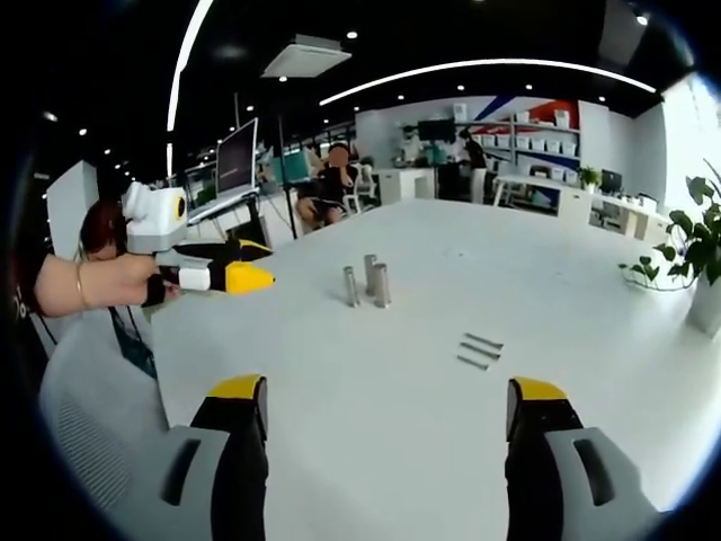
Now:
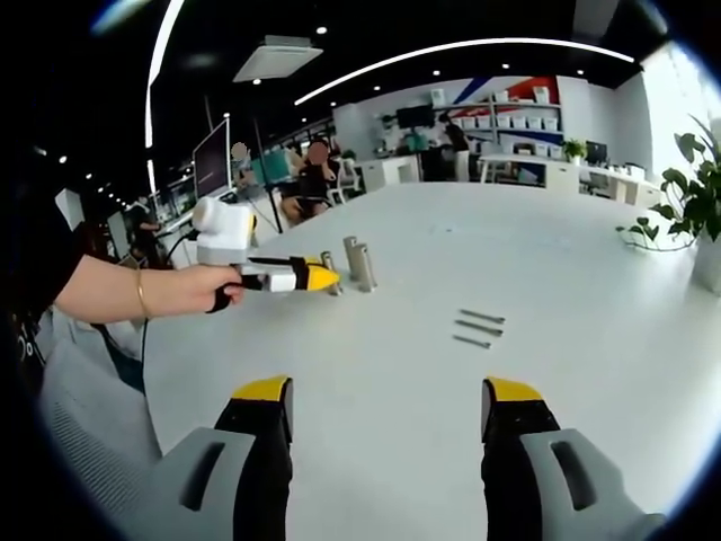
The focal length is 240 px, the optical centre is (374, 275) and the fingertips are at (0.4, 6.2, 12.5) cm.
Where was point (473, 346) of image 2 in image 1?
[474, 367]
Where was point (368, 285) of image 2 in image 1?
[383, 301]
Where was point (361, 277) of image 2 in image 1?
[376, 293]
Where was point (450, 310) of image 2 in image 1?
[456, 333]
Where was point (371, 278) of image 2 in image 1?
[386, 295]
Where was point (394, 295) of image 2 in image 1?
[407, 313]
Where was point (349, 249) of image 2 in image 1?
[369, 266]
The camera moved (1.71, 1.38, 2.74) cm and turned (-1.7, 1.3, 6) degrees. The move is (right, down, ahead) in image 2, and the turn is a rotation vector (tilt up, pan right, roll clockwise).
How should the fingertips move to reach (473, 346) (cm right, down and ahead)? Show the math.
Same point in image 1: (474, 367)
Lens distortion: too large to triangulate
Depth by eye ≈ 21.1 cm
Right of the camera ≈ 9.5 cm
Down from the camera ≈ 6.9 cm
From the fingertips = (right, down, depth) − fingertips = (9.5, 6.9, 21.1) − (0.4, 6.2, 12.5) = (9.1, 0.7, 8.6) cm
Between the fingers? no
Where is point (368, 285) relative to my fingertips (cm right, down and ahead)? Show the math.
Same point in image 1: (383, 301)
Lens distortion: small
Without the rotation = (383, 301) rotated by (1.7, -1.3, -6) degrees = (380, 293)
Shift in x = 380 − 368 = 12 px
Pixels from centre = 380 − 374 = 6 px
Depth = (focal length × move right − pixels from centre × move ahead) ÷ shift = (240 × 1.71 − 6 × 2.74) ÷ 12 = (410.4 − 16.44) ÷ 12 = 393.96 ÷ 12 = 32.8 cm
Right of the camera = (x − centre x) × depth ÷ focal length = (368 − 374) × 32.8 ÷ 240 = -0.8 cm
Down from the camera = (y − centre y) × depth ÷ focal length = (285 − 275) × 32.8 ÷ 240 = 1.4 cm
From the fingertips = (right, down, depth) − fingertips = (-0.8, 1.4, 32.8) − (0.4, 6.2, 12.5) = (-1.2, -4.8, 20.3) cm
Between the fingers? no
